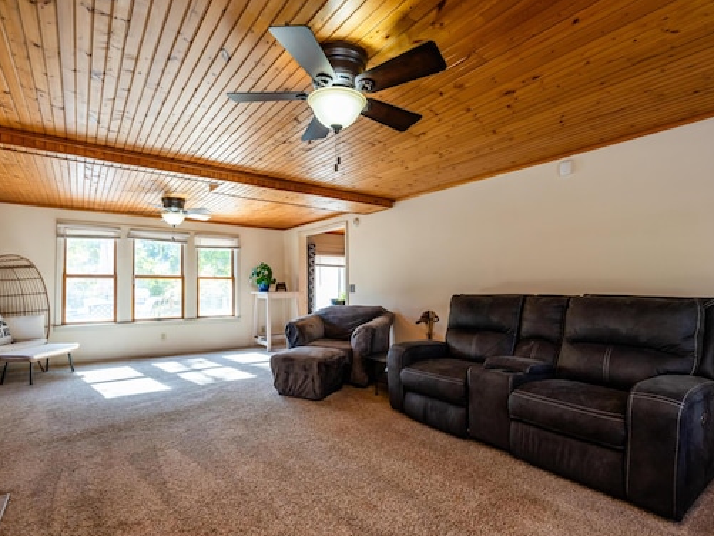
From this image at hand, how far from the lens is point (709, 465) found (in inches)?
88.5

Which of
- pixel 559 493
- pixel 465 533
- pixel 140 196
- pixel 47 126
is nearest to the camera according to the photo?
pixel 465 533

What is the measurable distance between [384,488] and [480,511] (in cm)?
54

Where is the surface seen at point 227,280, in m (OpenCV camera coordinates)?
(-2.49, 0.23, 7.24)

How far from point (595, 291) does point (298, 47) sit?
312 cm

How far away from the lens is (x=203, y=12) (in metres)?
1.65

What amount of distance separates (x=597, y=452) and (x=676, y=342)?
2.95 ft

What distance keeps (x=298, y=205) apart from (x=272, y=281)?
2.20 m

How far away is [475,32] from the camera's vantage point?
1856 mm

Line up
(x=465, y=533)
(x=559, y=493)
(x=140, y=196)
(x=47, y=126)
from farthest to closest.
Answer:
(x=140, y=196)
(x=47, y=126)
(x=559, y=493)
(x=465, y=533)

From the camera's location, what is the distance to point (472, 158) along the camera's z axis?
12.1 feet

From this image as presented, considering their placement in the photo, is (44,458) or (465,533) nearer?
(465,533)

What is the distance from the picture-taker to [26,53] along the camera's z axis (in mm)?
1897

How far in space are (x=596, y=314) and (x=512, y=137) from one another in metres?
1.50

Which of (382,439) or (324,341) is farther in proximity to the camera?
(324,341)

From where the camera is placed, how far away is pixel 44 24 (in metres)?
1.69

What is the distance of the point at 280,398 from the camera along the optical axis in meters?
3.97

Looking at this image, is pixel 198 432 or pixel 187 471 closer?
pixel 187 471

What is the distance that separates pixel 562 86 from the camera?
2388mm

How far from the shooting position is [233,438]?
9.72 feet

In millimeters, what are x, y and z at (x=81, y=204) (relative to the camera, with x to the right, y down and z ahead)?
(-3993, -916, 5374)

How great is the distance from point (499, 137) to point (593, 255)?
132 centimetres

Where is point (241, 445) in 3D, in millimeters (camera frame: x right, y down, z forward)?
(-868, 1321, 2834)
